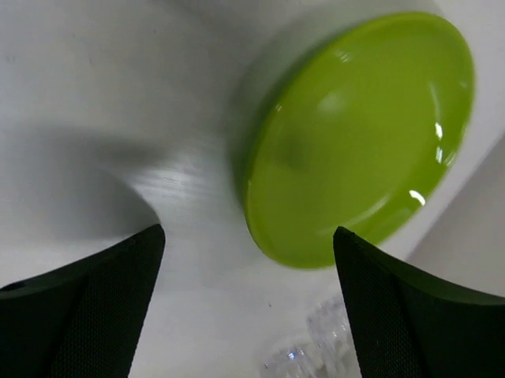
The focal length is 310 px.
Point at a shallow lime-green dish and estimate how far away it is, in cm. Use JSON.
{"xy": [360, 138], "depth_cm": 16.9}
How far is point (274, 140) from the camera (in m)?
0.14
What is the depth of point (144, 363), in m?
0.20
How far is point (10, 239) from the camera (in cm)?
12.0
